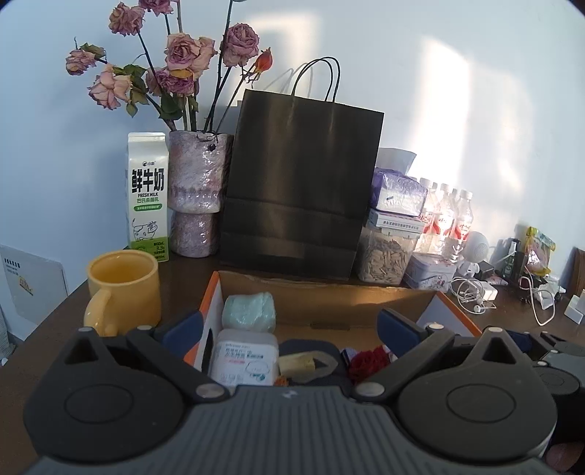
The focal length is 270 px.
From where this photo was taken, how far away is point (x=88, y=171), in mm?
540 mm
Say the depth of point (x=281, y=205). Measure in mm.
482 mm
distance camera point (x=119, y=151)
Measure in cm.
53.0 cm
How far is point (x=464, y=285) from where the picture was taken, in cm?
54.6 cm
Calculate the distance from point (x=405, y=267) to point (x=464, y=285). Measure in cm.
18.4 cm
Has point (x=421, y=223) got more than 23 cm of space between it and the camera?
yes
